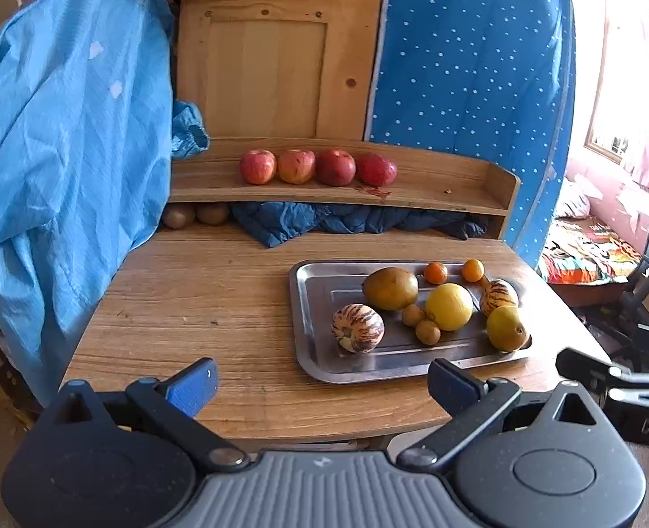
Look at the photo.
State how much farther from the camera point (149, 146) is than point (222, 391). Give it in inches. around 5.8 inches
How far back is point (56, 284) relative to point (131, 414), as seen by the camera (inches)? around 8.7 inches
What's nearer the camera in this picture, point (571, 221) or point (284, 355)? point (284, 355)
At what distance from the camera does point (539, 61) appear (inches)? around 18.4 inches
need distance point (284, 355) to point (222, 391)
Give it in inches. around 3.0 inches
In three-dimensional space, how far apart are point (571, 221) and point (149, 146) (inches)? around 95.8 inches
